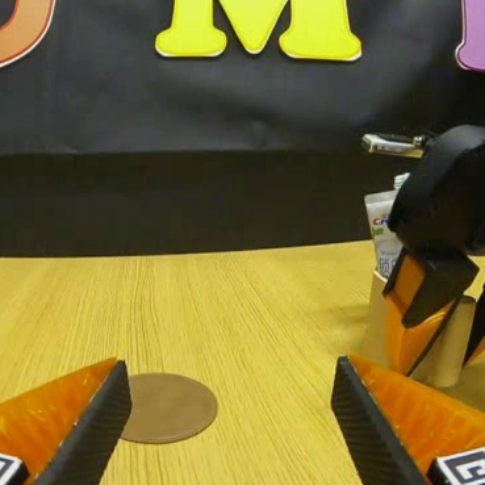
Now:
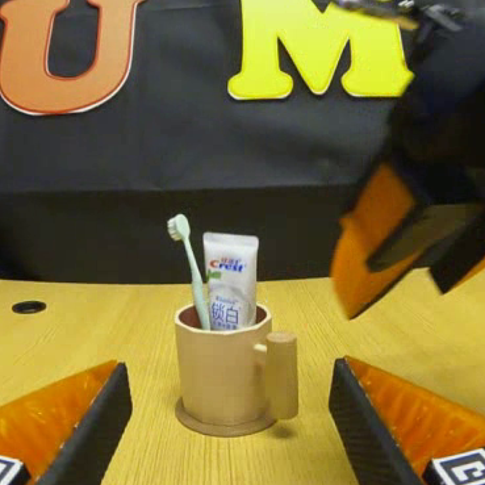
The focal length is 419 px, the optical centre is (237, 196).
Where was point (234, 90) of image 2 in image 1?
[162, 46]
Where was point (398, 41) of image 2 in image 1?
[343, 4]
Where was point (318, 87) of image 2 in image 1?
[254, 46]
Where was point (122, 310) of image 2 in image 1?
[37, 287]
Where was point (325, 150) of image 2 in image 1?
[259, 112]
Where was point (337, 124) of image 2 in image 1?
[272, 85]
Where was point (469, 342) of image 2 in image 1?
hidden
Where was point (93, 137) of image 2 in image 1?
[7, 96]
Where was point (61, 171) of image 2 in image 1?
out of view
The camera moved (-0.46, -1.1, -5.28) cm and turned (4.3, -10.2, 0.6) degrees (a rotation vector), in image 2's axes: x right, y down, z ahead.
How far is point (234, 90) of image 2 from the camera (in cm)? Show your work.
Same point in image 1: (162, 46)
Lens distortion: too large to triangulate
Depth ≈ 66.0 cm
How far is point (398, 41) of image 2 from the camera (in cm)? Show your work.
Same point in image 1: (343, 4)
Lens distortion: too large to triangulate
Depth ≈ 67.9 cm
